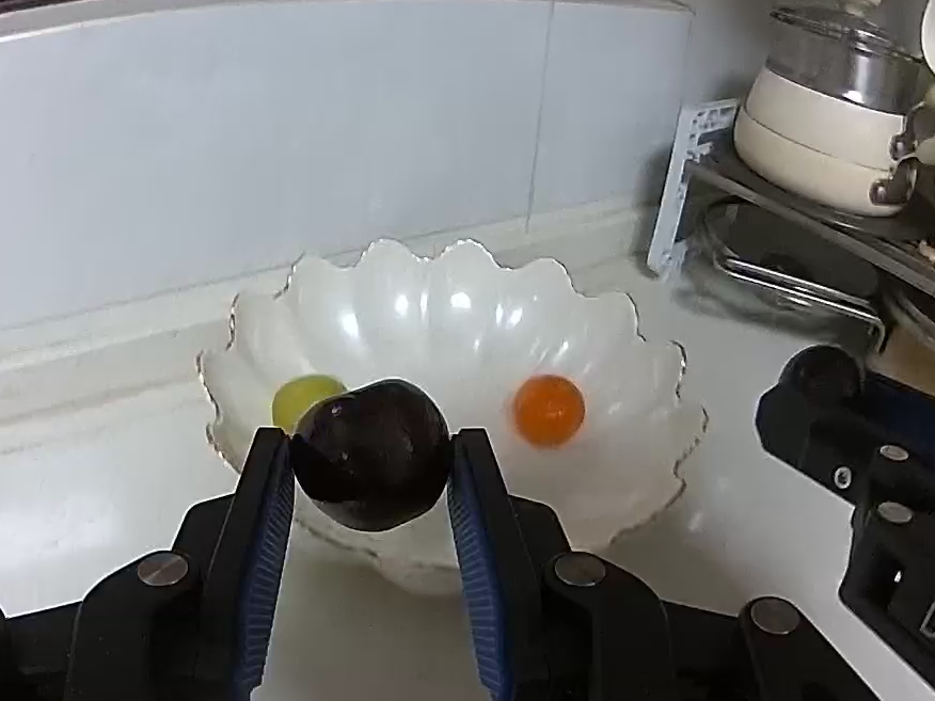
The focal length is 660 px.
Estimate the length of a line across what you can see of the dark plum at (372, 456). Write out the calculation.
Actual size ~ 2.7 cm
Edges: (351, 390), (396, 527)
Size in the image = sqrt((396 - 351)**2 + (527 - 390)**2) = 144 px
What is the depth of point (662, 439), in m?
0.336
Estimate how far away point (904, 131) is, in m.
0.380
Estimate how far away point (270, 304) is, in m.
0.422
